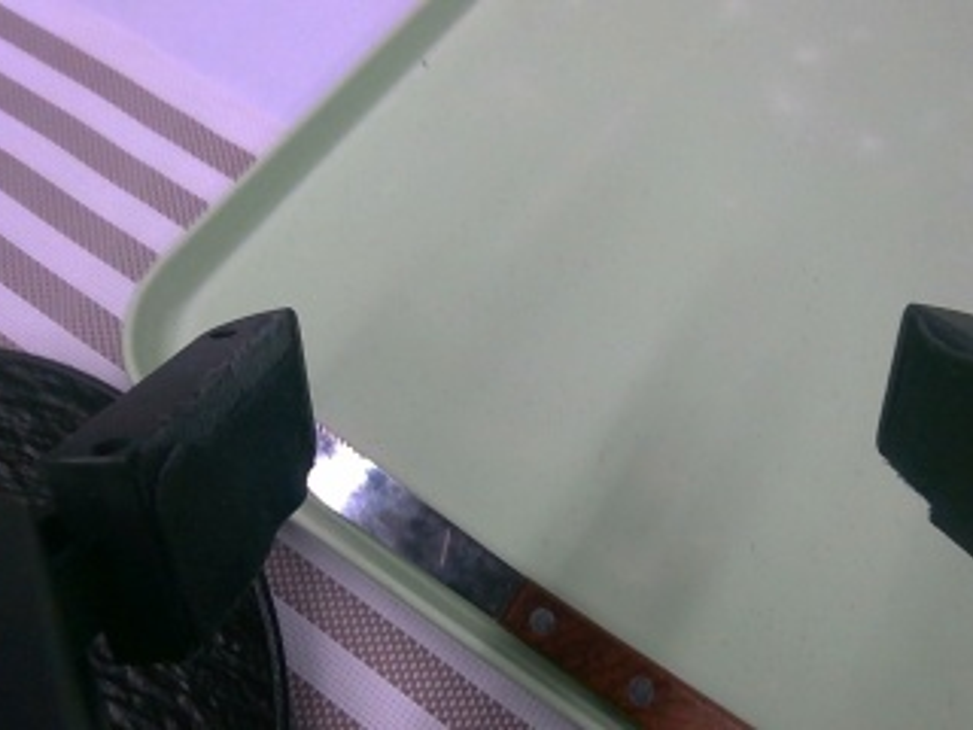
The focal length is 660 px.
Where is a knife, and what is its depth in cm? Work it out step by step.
Position in the image: (372, 500)
Edges: (501, 622), (529, 582)
Size in pixels = √((529 - 501)² + (622 - 582)²) = 49 px
Actual size ≈ 1.2 cm
Distance = focal length × actual size / size in pixels = 660 × 1.2 / 49 = 16.2 cm
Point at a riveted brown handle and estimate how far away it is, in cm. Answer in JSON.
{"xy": [588, 652], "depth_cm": 15.7}
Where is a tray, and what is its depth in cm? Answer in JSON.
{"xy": [600, 226], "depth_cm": 20.9}
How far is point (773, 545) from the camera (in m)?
0.174
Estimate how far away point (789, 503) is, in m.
0.178
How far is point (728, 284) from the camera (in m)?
0.203
